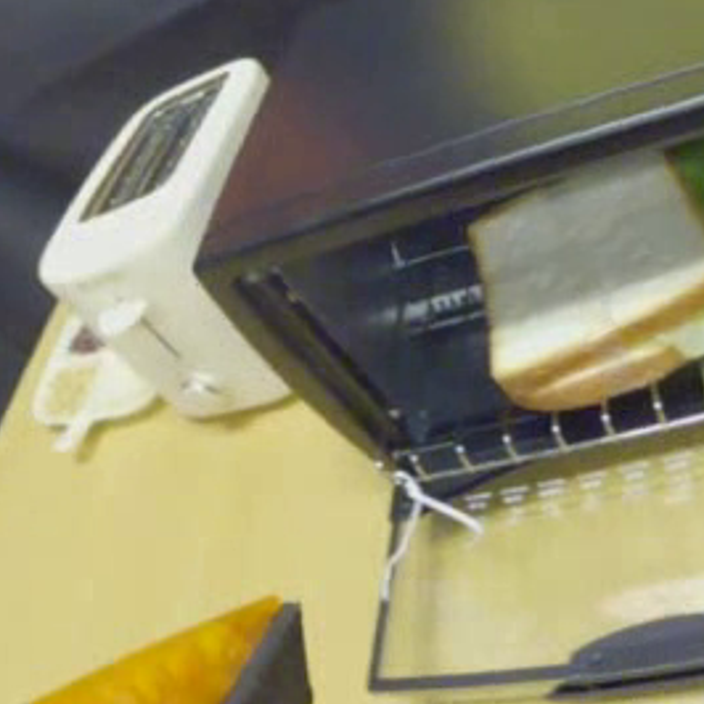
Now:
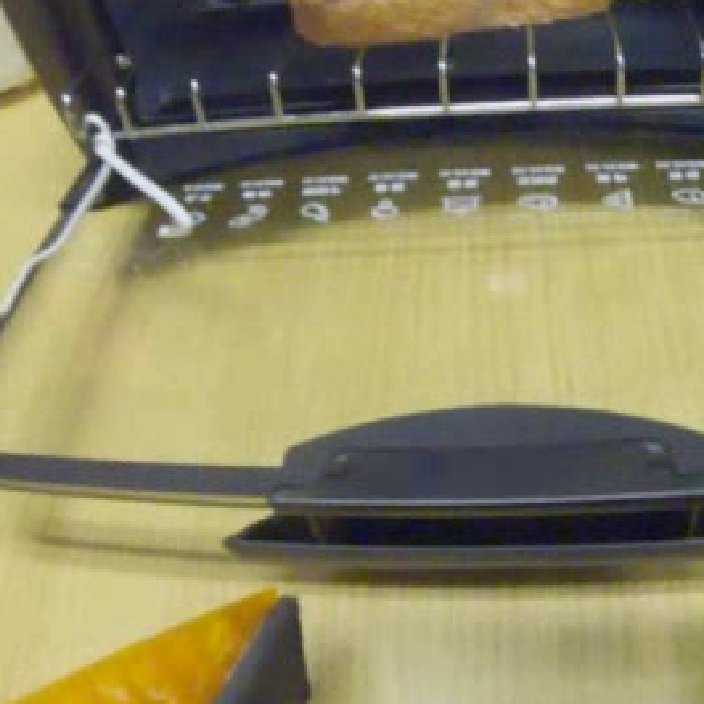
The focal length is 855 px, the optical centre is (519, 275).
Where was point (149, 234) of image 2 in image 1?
[454, 531]
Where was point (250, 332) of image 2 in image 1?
[539, 570]
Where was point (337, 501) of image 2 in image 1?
[596, 675]
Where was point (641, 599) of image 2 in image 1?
out of view
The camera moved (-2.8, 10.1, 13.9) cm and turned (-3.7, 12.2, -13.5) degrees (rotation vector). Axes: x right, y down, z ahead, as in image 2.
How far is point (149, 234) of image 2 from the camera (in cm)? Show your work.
Match in image 1: (454, 531)
Lens distortion: too large to triangulate
Depth ≈ 25.2 cm
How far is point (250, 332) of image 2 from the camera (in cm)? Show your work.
Match in image 1: (539, 570)
Lens distortion: too large to triangulate
Depth ≈ 22.4 cm
